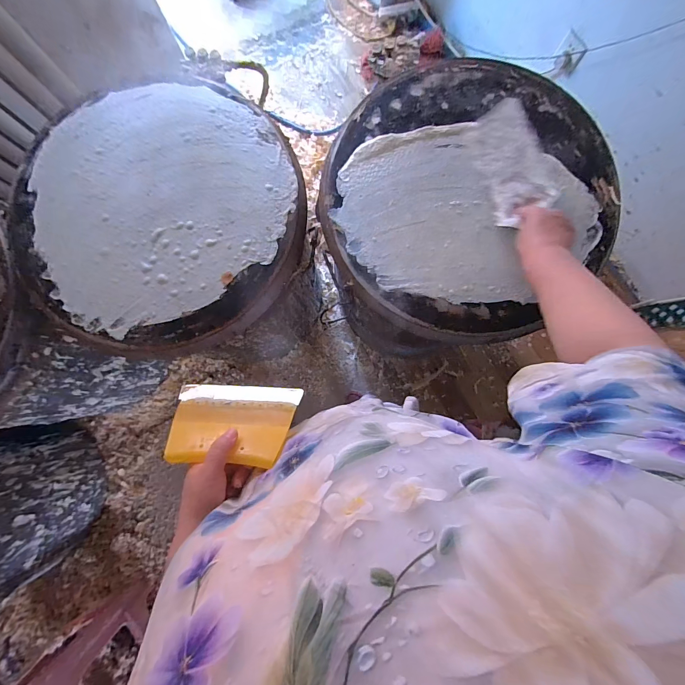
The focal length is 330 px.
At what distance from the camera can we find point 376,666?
5.69 inches

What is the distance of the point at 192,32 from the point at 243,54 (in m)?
0.222

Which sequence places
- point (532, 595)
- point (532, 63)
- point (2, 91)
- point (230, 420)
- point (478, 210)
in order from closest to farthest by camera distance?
point (532, 595)
point (230, 420)
point (478, 210)
point (2, 91)
point (532, 63)

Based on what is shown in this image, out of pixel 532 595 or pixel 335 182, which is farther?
pixel 335 182

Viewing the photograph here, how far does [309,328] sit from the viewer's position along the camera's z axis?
1314mm

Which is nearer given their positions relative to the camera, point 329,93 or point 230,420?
point 230,420

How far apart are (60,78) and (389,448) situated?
1.351m

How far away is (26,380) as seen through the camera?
766 millimetres

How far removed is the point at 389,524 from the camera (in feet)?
0.665

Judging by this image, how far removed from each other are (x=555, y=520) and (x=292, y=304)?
78.8cm

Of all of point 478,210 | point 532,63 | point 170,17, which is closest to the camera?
point 478,210

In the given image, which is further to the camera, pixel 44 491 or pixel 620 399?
pixel 44 491

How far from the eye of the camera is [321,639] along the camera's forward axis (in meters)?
0.164

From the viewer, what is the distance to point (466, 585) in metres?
0.155

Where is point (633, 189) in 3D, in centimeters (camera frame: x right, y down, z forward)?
(99.7, -52.4, 113.2)

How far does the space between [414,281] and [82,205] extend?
661 millimetres

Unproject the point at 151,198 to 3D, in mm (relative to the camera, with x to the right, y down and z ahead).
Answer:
(-373, -282, 645)

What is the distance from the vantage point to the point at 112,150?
66.2 cm

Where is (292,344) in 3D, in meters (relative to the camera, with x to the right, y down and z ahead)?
(-0.201, 0.009, 1.327)

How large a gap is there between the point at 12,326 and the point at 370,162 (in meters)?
0.803

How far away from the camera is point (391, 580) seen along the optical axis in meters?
0.172

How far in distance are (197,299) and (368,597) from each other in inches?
23.29

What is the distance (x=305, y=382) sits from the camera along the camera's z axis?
135.0 centimetres
